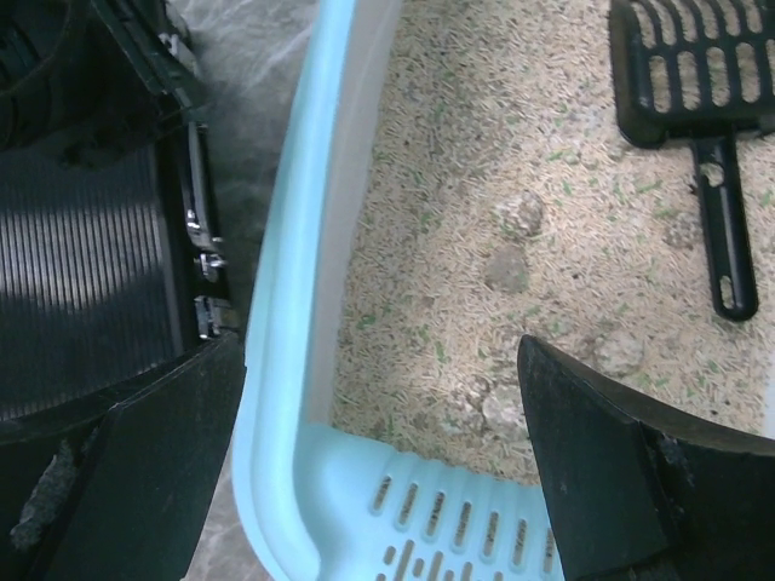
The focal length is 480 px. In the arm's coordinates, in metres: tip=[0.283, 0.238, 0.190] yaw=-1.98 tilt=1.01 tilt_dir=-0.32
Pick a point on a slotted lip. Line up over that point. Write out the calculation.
Slotted lip: pixel (460, 521)
Spot straight below the gripper: (429, 349)
Gap right in the image: about 0.021 m
Gap up in the image: about -0.078 m
Image right, in the arm's axes = (cos(yaw), sin(yaw)) = (cos(-1.98), sin(-1.98)) = (-0.398, -0.917)
Image up, in the arm's axes = (-sin(yaw), cos(yaw)) = (0.917, -0.398)
Move = gap right * image right + gap up * image up = 0.021 * (-0.398, -0.917) + (-0.078) * (0.917, -0.398) = (-0.080, 0.012) m
New position = tip + move = (0.283, 0.238) + (-0.080, 0.012) = (0.203, 0.250) m
Length of the move = sqrt((-0.080)^2 + 0.012^2) = 0.081 m
Lined up before the move (within 0.02 m)? 0.081 >= 0.02, so no
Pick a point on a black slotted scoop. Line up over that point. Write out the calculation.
Black slotted scoop: pixel (696, 73)
Spot straight below the gripper: (429, 349)
Gap right in the image: about 0.163 m
Gap up in the image: about 0.161 m
Image right, in the arm's axes = (cos(yaw), sin(yaw)) = (cos(-1.98), sin(-1.98)) = (-0.398, -0.917)
Image up, in the arm's axes = (-sin(yaw), cos(yaw)) = (0.917, -0.398)
Move = gap right * image right + gap up * image up = 0.163 * (-0.398, -0.917) + 0.161 * (0.917, -0.398) = (0.083, -0.214) m
New position = tip + move = (0.283, 0.238) + (0.083, -0.214) = (0.366, 0.024) m
Length of the move = sqrt(0.083^2 + (-0.214)^2) = 0.230 m
Lined up before the move (within 0.02 m)? 0.230 >= 0.02, so no
